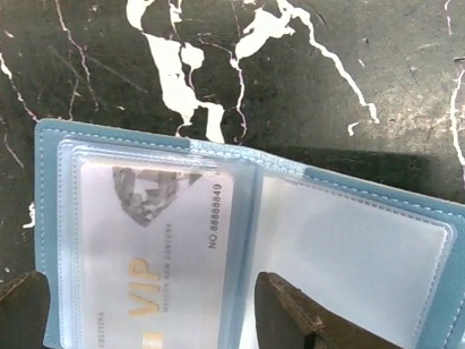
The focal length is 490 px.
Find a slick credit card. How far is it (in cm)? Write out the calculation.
Location: (154, 206)
Endpoints: (82, 261), (225, 274)
Apparent span = √((225 - 82)² + (274 - 261)²) = 144 px
Actual span ≈ 5.6 cm
Distance from the camera = focal length · actual span / apparent span = 490 · 5.6 / 144 = 19.1 cm
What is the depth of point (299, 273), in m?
0.165
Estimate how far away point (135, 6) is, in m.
0.159
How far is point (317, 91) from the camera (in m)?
0.160
